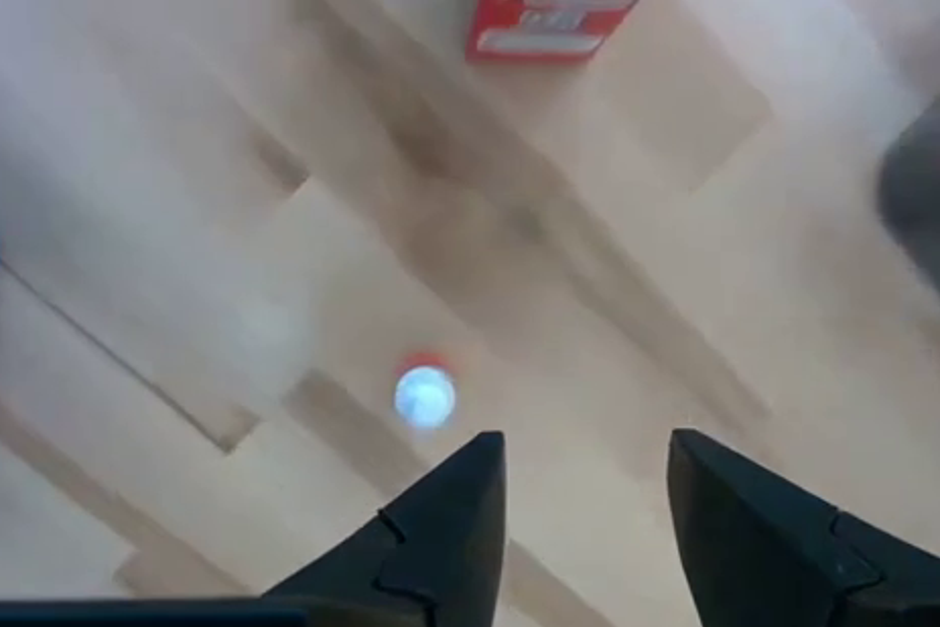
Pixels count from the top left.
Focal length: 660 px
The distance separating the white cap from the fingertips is 9.2 centimetres.
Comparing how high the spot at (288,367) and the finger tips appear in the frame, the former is higher.
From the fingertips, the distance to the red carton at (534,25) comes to 13.4 centimetres.
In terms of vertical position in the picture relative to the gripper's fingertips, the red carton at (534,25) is further up.
